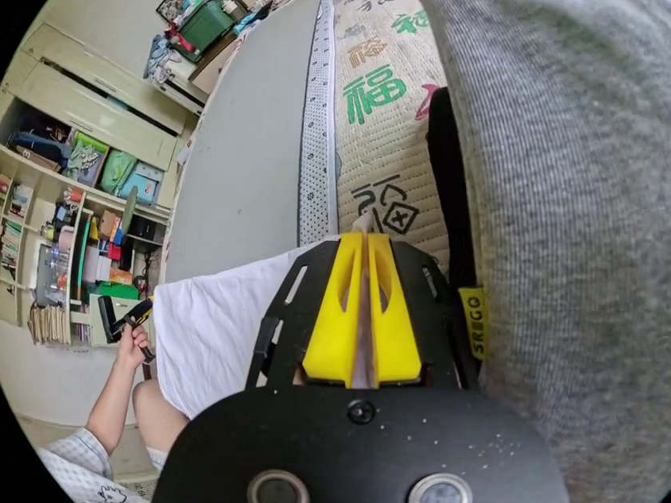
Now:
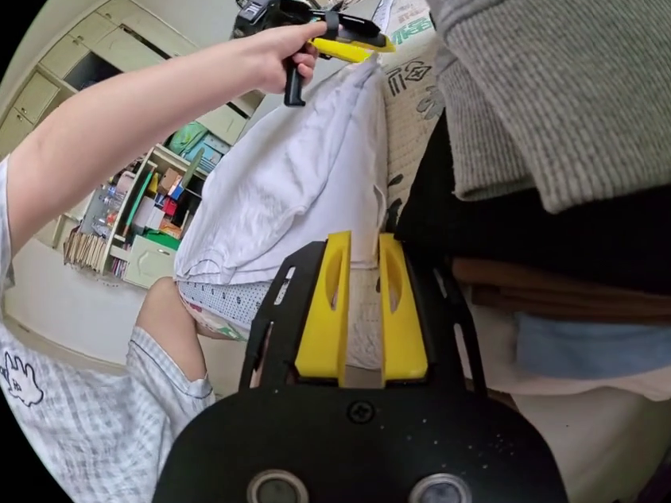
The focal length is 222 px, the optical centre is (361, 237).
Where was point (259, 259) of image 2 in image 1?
hidden
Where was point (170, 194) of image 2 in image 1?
[112, 239]
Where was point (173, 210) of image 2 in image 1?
[119, 254]
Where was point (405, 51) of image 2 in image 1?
[373, 147]
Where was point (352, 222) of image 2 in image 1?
hidden
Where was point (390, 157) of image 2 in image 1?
hidden
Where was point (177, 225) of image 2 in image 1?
[126, 269]
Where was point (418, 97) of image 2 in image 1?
hidden
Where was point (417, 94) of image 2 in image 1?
hidden
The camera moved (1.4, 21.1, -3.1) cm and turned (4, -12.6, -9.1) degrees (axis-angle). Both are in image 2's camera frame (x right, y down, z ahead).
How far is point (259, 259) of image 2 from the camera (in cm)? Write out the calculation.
In image 1: hidden, so can't triangulate
Estimated depth: about 24.0 cm
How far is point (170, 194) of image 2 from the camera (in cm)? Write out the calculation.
In image 1: (112, 239)
Lens distortion: too large to triangulate
Estimated depth: about 160.4 cm
